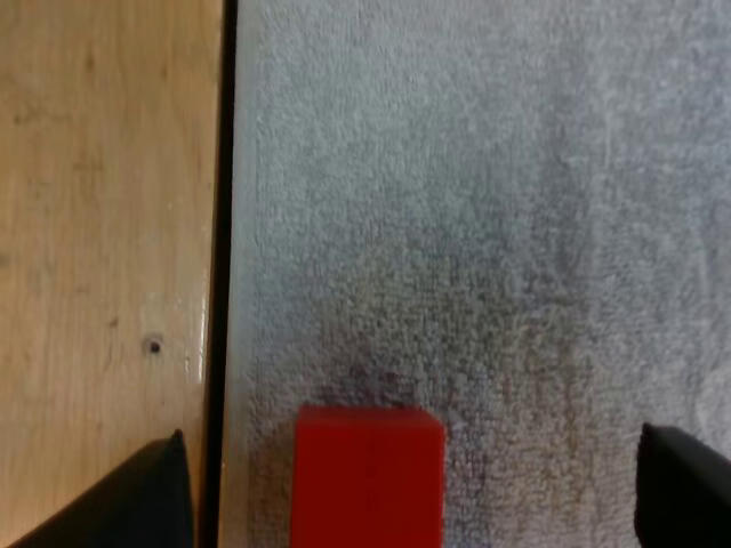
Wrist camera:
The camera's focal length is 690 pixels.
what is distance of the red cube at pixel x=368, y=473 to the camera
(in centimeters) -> 15.5 centimeters or so.
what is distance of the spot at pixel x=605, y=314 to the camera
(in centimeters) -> 21.7 centimeters or so.
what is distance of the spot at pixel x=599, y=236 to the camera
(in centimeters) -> 21.8 centimeters or so.
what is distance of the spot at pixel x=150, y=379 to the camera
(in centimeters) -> 19.9 centimeters or so.
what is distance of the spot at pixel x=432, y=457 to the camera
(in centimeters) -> 15.8 centimeters or so.
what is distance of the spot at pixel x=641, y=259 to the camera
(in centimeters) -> 21.9 centimeters or so.
